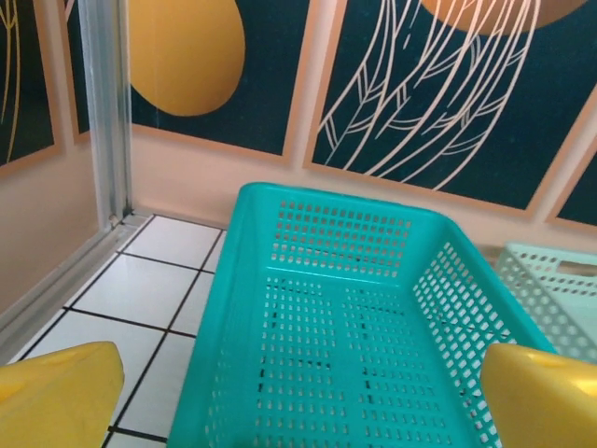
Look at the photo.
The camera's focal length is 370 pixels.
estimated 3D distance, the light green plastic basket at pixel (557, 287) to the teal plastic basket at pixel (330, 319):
34 centimetres
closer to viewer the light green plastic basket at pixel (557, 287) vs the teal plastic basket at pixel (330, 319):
the teal plastic basket
